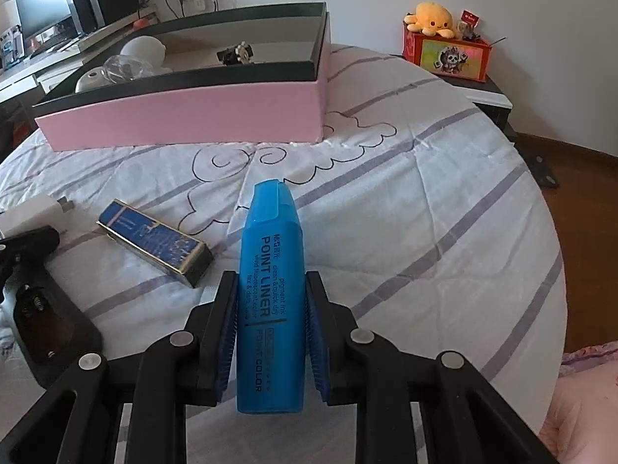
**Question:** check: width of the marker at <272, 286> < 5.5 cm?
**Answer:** yes

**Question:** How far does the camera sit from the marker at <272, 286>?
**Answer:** approx. 10.1 cm

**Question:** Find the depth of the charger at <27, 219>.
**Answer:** approx. 15.3 cm

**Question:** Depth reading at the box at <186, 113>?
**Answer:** approx. 20.5 cm

